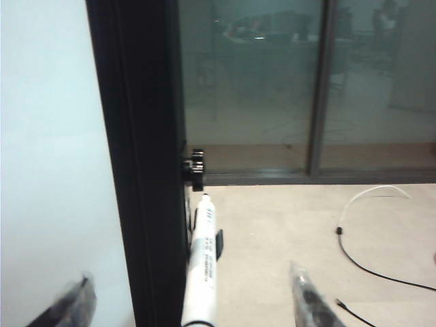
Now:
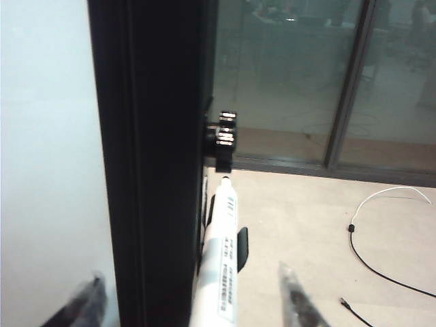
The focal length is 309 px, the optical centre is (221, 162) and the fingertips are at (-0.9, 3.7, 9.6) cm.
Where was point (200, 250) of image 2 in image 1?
[188, 248]
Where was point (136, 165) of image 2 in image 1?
[139, 190]
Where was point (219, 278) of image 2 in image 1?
[203, 263]
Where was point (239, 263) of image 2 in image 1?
[218, 254]
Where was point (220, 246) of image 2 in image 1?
[202, 243]
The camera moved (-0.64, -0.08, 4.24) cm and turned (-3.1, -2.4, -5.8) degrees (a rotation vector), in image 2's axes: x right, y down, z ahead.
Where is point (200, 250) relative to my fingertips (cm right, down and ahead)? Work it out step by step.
Match in image 1: (188, 248)
Lens distortion: small
With the camera's turn undone = (188, 248) rotated by (3.1, 2.4, 5.8) degrees = (194, 227)
Shift in y = 227 - 250 = -23 px
Pixels from centre = 227 - 162 = 65 px
Depth = (focal length × move down - pixels from centre × move ahead) / shift = (309 × (-0.08) - 65 × 4.24) / (-23) = (-24.72 - 275.6) / (-23) = -300.32 / (-23) = 13.1 cm
Right of the camera = (x - centre x) × depth / focal length = (200 - 221) × 13.1 / 309 = -0.9 cm
Down from the camera = (y - centre y) × depth / focal length = (250 - 162) × 13.1 / 309 = 3.7 cm
From the fingertips = (right, down, depth) - fingertips = (-0.9, 3.7, 13.1) - (-0.9, 3.7, 9.6) = (0.0, 0.0, 3.5) cm
Between the fingers? no
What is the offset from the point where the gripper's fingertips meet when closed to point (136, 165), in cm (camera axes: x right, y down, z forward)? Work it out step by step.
Match in image 1: (139, 190)
Lens distortion: small, but the point shifts too little to triangulate reliably
Depth by eye ≈ 10.2 cm
Right of the camera = (x - centre x) × depth / focal length = (136 - 221) × 10.2 / 309 = -2.8 cm
Down from the camera = (y - centre y) × depth / focal length = (165 - 162) × 10.2 / 309 = 0.1 cm
From the fingertips = (right, down, depth) - fingertips = (-2.8, 0.1, 10.2) - (-0.9, 3.7, 9.6) = (-1.9, -3.6, 0.6) cm
Between the fingers? no
